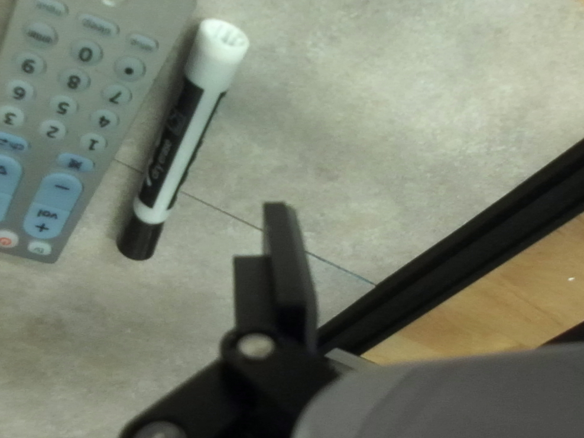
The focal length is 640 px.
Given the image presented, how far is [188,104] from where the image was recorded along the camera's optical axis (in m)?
0.230

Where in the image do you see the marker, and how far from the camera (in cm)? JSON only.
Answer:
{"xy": [182, 145], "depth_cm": 24.2}

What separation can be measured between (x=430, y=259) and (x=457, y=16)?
0.136 meters

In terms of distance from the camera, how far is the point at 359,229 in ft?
1.048

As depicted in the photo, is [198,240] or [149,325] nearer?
[198,240]

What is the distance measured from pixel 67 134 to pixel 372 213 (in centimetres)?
15.2

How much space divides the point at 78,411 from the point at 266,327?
1.159ft

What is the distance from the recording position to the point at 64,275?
0.315 m

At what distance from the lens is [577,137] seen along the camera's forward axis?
0.968 ft

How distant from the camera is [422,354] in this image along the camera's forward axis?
409 mm

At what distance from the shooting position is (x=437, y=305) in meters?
0.343

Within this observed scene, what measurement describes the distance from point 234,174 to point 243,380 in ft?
0.614

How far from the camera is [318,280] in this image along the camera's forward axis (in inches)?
13.62

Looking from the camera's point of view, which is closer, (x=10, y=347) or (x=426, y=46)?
(x=426, y=46)

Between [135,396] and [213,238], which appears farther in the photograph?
[135,396]

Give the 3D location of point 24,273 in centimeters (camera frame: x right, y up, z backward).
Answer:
(-13.4, -2.7, -31.0)

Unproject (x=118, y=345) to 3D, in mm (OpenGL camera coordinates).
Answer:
(-102, -74, -368)

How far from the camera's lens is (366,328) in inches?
14.04
